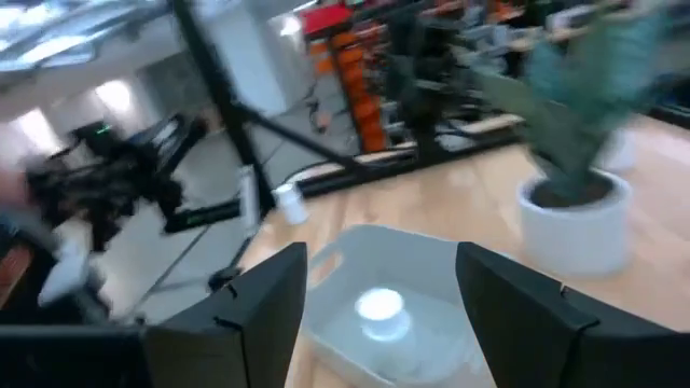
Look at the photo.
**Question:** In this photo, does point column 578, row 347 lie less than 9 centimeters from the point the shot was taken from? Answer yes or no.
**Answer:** yes

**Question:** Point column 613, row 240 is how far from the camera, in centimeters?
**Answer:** I'd say 32.5 centimeters.

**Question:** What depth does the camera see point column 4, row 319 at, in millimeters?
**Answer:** Close to 1001 millimeters.

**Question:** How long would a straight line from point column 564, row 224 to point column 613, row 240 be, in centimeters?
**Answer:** approx 5.0 centimeters

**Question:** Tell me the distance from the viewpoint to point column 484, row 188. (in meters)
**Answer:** 0.567 meters or so.

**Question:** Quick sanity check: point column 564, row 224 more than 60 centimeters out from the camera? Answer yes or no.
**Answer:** no

